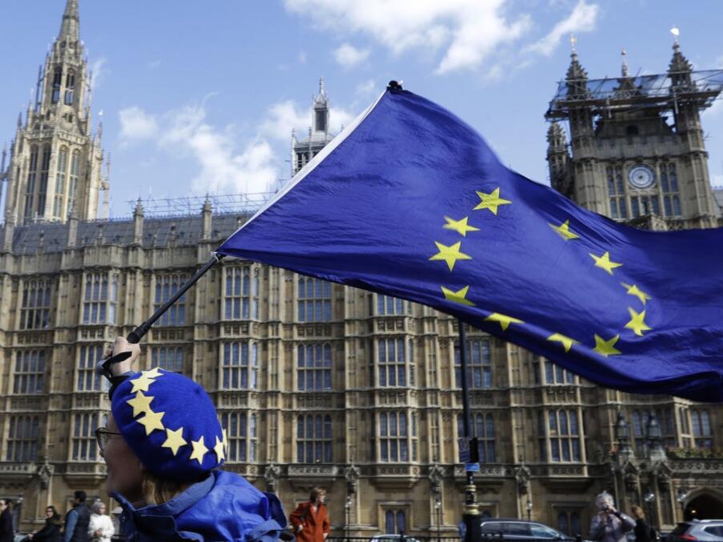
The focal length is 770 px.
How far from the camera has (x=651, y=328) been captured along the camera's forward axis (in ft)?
20.7

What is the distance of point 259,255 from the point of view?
6.28 meters

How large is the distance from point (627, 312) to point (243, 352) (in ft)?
116

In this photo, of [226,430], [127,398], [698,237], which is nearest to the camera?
[127,398]

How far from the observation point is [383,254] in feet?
21.9

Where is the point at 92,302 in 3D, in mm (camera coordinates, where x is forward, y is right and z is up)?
(42610, -15011, -1750)

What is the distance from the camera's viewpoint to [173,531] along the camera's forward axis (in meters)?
2.31

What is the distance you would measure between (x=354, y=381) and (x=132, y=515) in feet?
124

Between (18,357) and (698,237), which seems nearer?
(698,237)

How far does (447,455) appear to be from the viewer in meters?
38.4

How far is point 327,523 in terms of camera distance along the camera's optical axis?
42.5ft

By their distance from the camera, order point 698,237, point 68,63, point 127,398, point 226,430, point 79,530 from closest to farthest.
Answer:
point 127,398 → point 698,237 → point 79,530 → point 226,430 → point 68,63

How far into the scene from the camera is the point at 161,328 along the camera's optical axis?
42.3m

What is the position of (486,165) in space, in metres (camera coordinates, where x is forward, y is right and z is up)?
(7.41, 1.21, 1.02)

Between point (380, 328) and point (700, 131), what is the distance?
777 inches

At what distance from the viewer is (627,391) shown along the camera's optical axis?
5.99 meters

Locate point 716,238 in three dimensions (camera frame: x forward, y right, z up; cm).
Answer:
(701, 323, 30)

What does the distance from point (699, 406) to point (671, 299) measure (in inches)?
1345

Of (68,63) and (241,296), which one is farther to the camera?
(68,63)

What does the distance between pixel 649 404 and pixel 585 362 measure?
3351 centimetres

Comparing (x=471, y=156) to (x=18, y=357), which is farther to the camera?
(x=18, y=357)

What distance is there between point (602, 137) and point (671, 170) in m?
4.01

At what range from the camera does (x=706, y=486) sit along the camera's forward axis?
34.1 m
